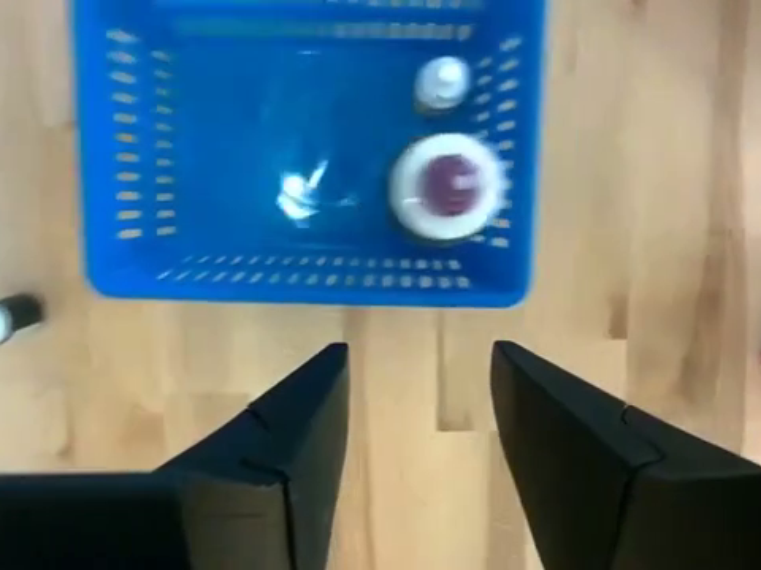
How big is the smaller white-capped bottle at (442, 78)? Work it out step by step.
True size ≈ 1.8 cm
Edges: (442, 56), (442, 110)
Size in the image = 110 - 56 = 54 px
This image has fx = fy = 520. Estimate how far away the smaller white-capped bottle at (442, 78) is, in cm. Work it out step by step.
Depth = focal length · true size / size in the image = 520 · 1.8 / 54 = 17.3 cm
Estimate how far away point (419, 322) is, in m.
0.237
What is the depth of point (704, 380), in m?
0.241
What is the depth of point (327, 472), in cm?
8.1
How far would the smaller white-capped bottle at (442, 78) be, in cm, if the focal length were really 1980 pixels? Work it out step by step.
Depth = focal length · true size / size in the image = 1980 · 1.8 / 54 = 66.0 cm
